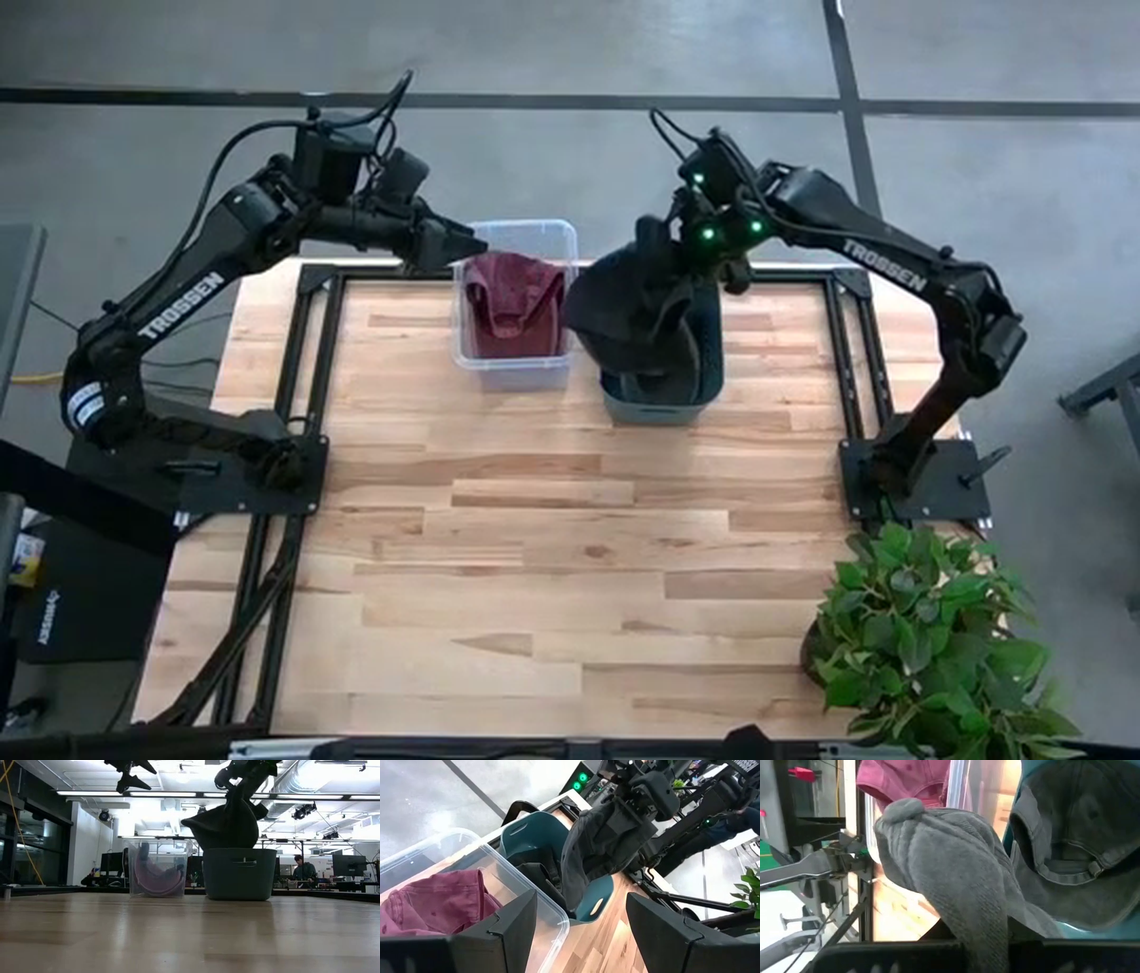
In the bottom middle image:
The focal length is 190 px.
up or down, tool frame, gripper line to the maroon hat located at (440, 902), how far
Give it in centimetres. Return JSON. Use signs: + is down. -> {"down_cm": 10.9}
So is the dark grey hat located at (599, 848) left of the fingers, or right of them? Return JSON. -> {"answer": "right"}
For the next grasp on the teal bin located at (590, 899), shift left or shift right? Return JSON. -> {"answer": "right"}
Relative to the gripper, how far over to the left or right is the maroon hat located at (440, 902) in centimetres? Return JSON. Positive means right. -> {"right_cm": -23.3}
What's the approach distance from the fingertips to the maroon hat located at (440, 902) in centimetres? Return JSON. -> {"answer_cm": 18.6}
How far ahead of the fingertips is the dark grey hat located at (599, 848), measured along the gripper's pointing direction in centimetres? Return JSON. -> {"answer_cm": 22.2}
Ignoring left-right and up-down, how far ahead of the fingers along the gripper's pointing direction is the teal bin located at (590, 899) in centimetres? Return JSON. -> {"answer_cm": 37.3}
